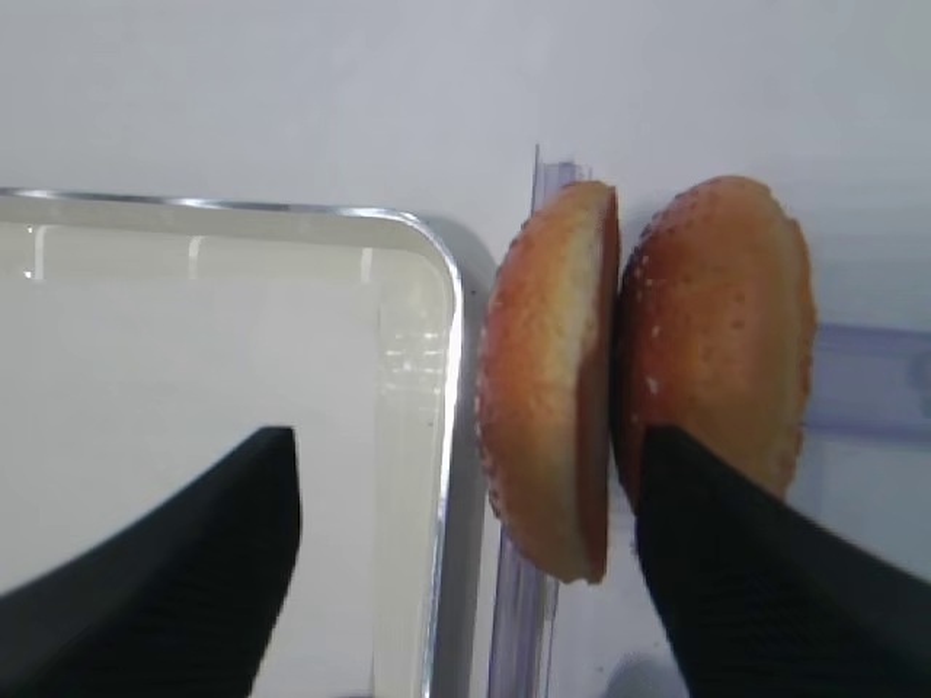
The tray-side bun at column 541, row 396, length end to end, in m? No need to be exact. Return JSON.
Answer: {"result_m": 0.08}
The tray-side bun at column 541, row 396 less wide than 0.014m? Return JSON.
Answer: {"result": false}
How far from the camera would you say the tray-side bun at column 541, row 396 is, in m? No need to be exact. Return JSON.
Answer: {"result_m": 0.13}
